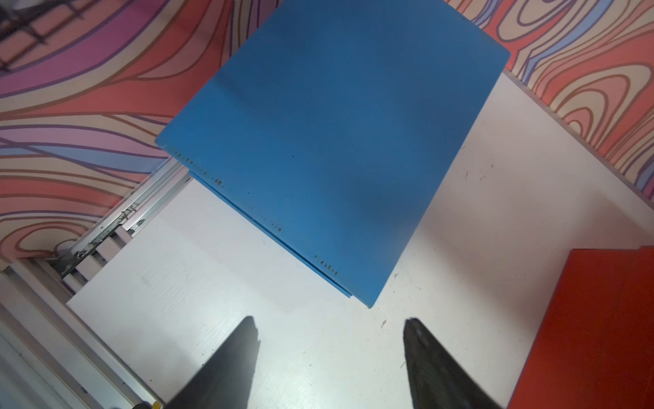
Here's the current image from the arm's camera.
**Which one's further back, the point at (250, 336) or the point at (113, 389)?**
the point at (113, 389)

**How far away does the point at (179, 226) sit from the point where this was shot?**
around 31.1 cm

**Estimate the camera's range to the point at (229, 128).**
around 23.0 cm

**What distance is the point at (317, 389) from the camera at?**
around 29.6 cm

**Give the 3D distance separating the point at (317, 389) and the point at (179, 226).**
around 27.2 cm

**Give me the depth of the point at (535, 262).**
around 37.1 cm

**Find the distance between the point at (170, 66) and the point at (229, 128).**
around 13.0 cm

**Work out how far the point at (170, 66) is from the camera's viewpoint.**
around 27.5 cm

